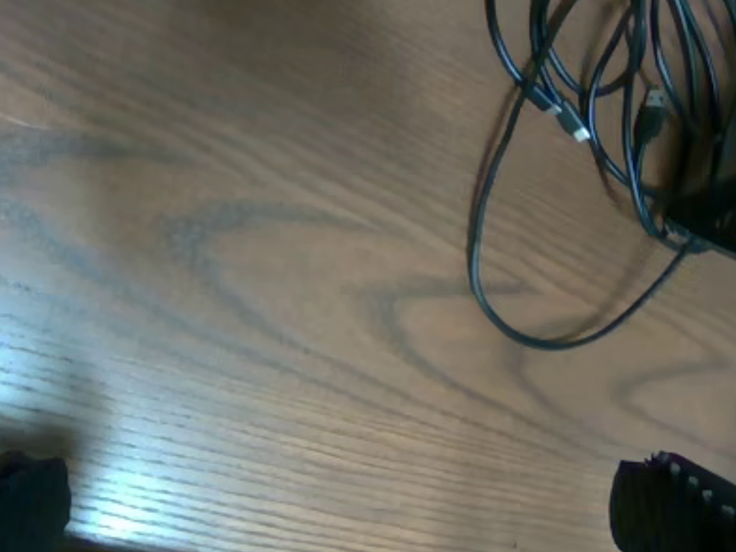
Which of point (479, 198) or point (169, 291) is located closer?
point (169, 291)

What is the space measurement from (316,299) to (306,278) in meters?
0.012

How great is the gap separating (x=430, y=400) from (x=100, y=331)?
18.3 centimetres

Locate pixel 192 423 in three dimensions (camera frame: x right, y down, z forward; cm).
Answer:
(-8.7, 7.3, 29.7)

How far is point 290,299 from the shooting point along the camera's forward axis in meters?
0.312

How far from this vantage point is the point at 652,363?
42.5cm

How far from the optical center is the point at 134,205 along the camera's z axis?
0.277 meters

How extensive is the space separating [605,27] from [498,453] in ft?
0.893

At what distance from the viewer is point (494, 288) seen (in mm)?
365

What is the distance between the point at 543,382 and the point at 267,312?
18.4 centimetres

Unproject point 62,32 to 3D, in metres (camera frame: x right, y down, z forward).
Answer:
(-0.133, -0.106, 0.258)

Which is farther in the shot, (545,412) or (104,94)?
(545,412)

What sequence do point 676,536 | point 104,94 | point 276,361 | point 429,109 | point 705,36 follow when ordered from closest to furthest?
point 676,536 → point 104,94 → point 276,361 → point 429,109 → point 705,36

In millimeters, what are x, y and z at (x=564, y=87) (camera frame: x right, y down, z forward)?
(119, -115, 374)

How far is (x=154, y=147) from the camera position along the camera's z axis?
0.279 meters

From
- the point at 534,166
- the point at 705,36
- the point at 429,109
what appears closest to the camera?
the point at 429,109

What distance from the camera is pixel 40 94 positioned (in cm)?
25.7

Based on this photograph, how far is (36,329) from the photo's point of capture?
0.867 feet

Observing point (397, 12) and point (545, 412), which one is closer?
point (397, 12)

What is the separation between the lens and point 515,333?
37.0 centimetres

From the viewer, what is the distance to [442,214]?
0.346 metres

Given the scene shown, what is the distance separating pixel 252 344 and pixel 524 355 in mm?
171

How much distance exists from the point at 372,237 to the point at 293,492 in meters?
0.142
